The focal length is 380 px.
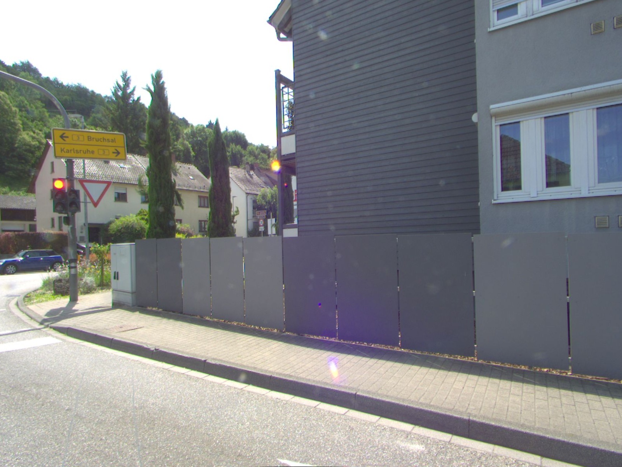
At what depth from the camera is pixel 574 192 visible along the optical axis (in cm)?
570

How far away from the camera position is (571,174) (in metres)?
5.90

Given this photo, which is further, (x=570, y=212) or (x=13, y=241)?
(x=13, y=241)

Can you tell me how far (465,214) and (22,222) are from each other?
5056cm

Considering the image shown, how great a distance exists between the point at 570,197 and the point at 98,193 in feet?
34.5

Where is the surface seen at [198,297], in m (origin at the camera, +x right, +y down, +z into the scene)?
(-2.11, 1.15, 7.06)

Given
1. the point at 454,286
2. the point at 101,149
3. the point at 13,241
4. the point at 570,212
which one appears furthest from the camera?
the point at 13,241

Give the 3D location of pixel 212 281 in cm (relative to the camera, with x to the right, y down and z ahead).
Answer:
(-178, 84, 682)

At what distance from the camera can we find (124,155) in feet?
34.9

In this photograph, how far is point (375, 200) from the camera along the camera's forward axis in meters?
8.52

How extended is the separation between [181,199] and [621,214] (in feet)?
30.4

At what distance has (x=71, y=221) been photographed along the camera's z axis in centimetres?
3448

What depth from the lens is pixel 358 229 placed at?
874 centimetres

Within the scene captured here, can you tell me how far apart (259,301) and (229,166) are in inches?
278

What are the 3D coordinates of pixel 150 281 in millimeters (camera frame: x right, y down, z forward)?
(-3432, 978, 8019)

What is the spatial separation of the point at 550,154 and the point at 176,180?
834 cm

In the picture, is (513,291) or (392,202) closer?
(513,291)

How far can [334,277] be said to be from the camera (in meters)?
5.41

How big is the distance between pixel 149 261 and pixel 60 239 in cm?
2436

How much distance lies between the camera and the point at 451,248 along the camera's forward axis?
4.64 m

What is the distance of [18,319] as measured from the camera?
7717mm

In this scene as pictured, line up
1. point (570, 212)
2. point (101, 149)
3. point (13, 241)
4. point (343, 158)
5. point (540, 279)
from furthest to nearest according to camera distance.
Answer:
point (13, 241) → point (101, 149) → point (343, 158) → point (570, 212) → point (540, 279)

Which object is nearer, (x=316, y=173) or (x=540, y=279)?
(x=540, y=279)
